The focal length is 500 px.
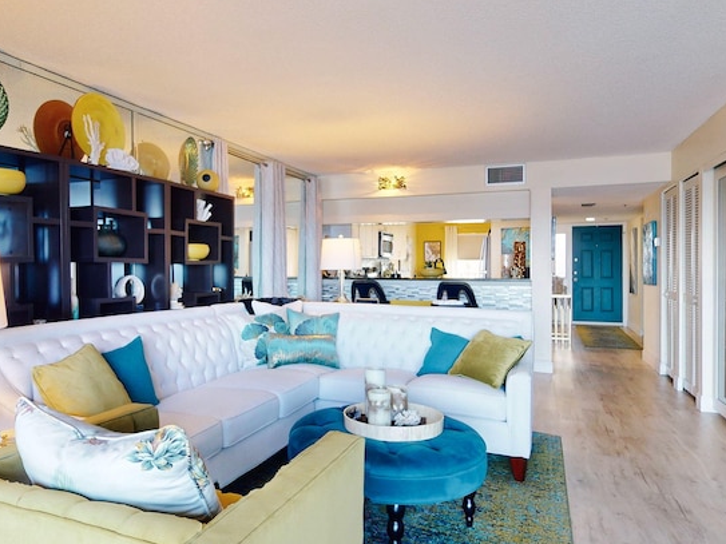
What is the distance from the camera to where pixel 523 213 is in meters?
6.33

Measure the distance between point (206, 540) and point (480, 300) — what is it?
6.02 meters

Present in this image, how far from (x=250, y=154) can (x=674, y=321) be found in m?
4.92

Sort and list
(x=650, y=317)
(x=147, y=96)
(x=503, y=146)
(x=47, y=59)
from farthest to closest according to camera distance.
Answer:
(x=650, y=317) → (x=503, y=146) → (x=147, y=96) → (x=47, y=59)

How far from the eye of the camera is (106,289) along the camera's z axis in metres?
3.40

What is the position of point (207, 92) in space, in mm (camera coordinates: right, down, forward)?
(-1147, -1322, 3782)

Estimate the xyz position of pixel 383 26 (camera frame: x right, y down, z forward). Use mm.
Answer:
(107, -1309, 2728)

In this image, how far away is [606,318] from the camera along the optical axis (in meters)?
10.5

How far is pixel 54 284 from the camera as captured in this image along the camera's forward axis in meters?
3.12

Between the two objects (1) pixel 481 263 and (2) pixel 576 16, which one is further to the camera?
(1) pixel 481 263

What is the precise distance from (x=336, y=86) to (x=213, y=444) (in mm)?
2522

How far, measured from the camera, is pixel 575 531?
2.28 m

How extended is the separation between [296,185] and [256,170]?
44.7 inches

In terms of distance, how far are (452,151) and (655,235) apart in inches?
115

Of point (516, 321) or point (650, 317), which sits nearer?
point (516, 321)

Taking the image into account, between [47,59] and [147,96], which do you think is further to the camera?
[147,96]

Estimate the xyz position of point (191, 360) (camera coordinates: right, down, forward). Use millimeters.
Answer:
(-1086, 561, 3194)

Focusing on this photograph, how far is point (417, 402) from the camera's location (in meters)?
3.06

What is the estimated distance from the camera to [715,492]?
8.83 ft

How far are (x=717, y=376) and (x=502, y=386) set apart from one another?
2.48 metres

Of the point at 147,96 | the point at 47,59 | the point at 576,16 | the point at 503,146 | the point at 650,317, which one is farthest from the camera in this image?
the point at 650,317

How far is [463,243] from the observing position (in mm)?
6843

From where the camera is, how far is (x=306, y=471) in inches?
45.8
